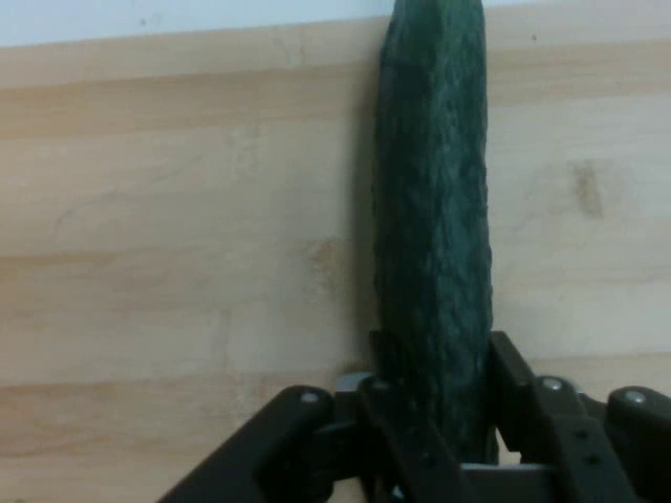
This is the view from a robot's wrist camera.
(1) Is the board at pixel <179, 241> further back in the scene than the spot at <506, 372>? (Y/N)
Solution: Y.
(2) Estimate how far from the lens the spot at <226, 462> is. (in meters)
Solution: 0.109 meters.
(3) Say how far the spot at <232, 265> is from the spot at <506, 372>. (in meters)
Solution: 0.096 meters.
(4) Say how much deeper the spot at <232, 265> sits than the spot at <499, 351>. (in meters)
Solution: 0.049 meters.
